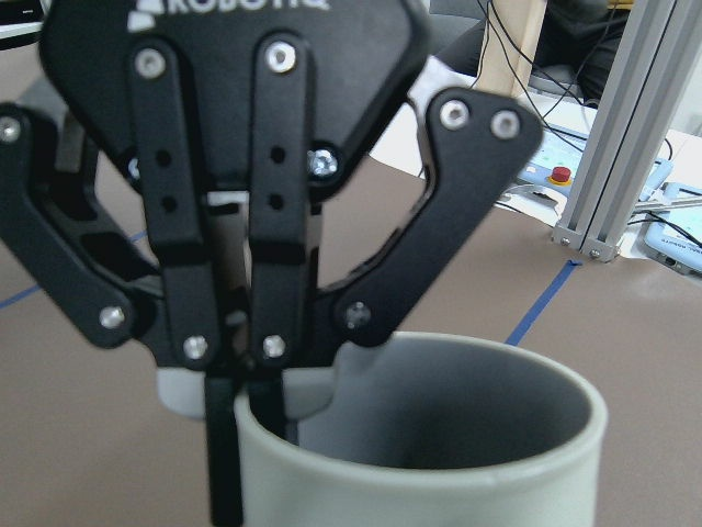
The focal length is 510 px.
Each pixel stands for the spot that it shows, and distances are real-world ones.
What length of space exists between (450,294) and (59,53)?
1.449 ft

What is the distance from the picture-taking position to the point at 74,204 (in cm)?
12.6

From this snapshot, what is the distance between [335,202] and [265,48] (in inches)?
21.31

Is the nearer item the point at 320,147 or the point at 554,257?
the point at 320,147

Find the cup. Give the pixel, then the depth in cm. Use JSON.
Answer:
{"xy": [440, 439], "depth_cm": 16.1}

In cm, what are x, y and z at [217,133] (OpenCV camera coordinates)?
(-2.9, -2.7, 10.8)

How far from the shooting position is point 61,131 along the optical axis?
117mm

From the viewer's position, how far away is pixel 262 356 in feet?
0.380

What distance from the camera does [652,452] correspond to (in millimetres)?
379

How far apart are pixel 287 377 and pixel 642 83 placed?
1.515 ft

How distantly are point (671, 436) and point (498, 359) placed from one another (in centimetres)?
33.3

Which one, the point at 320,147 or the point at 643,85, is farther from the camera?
the point at 643,85

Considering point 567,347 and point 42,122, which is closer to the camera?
point 42,122

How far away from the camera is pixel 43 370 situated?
1.397 feet

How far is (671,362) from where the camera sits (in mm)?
447

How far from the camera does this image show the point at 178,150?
106mm

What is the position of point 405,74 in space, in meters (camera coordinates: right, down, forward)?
(0.011, -0.039, 0.105)

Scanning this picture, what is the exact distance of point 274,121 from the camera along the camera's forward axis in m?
0.104
